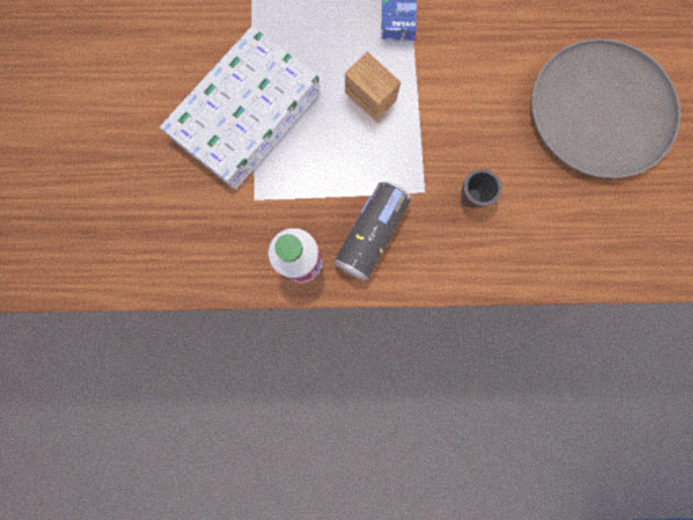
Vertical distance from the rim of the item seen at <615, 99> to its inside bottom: 0.6 inches
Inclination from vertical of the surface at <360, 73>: 90 deg
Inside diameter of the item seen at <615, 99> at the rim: 8.4 inches
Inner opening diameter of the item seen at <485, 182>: 1.7 inches
